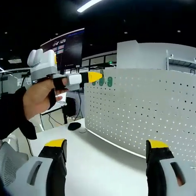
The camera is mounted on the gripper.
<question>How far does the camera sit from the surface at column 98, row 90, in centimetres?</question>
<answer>Maybe 42.8 centimetres.</answer>
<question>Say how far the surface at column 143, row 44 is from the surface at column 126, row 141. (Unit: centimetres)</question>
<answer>approx 308.6 centimetres</answer>
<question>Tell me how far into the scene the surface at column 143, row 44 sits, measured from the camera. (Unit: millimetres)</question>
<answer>2217 millimetres.</answer>
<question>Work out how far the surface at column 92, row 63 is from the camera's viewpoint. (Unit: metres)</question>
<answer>Looks like 4.539 metres.</answer>
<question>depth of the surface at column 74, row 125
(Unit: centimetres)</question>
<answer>Close to 57.8 centimetres.</answer>
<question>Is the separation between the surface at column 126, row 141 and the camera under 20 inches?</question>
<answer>Yep</answer>
